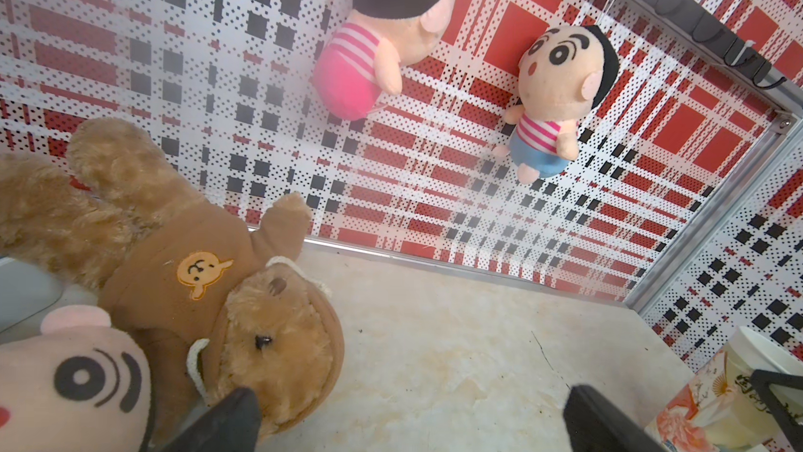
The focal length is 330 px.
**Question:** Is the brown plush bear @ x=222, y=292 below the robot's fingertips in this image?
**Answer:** no

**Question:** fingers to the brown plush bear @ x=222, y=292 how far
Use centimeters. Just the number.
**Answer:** 22.3

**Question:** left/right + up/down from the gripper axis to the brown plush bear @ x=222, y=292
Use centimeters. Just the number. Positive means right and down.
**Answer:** [-14.9, 7.9]

